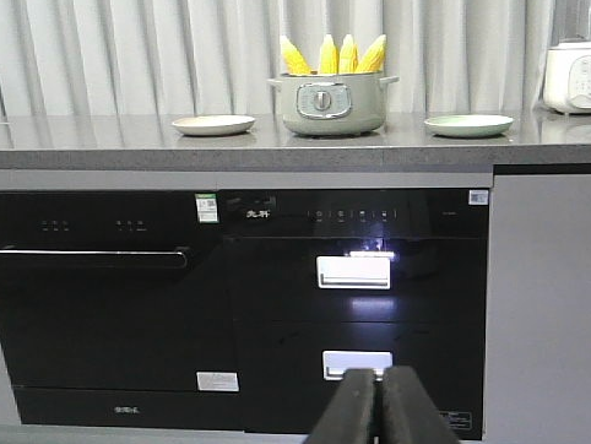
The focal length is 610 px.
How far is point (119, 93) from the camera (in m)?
1.91
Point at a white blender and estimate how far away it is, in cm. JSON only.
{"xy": [589, 55], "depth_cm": 152.2}
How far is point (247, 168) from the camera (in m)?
1.28
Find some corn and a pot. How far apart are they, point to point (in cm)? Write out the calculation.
Corn: pixel (370, 64), depth ≈ 138.0 cm
Pot: pixel (346, 102), depth ≈ 130.5 cm
Gap in the image plane ≈ 11.7 cm
Depth gap = 138.0 − 130.5 = 7.5 cm
Straight-line distance = √(gap in the image plane² + depth gap²) = √(11.7² + 7.5²) = 13.9 cm
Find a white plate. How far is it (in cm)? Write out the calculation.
Position in the image: (228, 123)
Edges: (173, 125), (251, 125)
Apparent size = 251 − 173 = 78 px
Physical size ≈ 17.8 cm
Distance from the camera = focal length × physical size / apparent size = 610 × 17.8 / 78 = 139.2 cm
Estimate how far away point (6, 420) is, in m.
1.58
